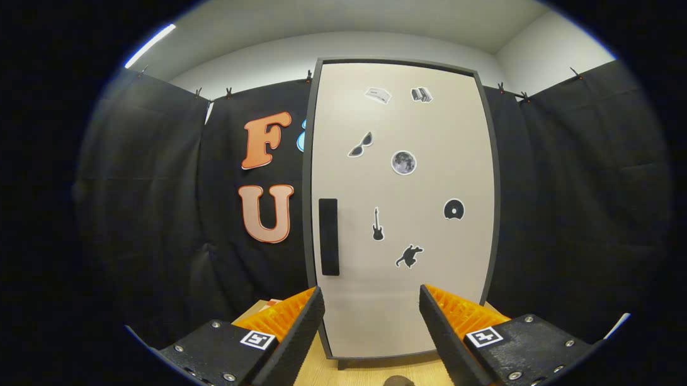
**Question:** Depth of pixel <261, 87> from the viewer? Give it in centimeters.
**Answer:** 92.2 centimeters

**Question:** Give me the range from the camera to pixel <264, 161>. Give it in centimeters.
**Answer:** 89.6 centimeters

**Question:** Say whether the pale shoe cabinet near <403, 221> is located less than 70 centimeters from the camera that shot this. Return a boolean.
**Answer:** true

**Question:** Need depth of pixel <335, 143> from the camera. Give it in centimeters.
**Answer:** 34.5 centimeters

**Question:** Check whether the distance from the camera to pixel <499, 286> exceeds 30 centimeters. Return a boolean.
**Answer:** true

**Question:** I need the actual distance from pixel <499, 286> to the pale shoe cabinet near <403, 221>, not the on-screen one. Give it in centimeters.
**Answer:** 96.7 centimeters

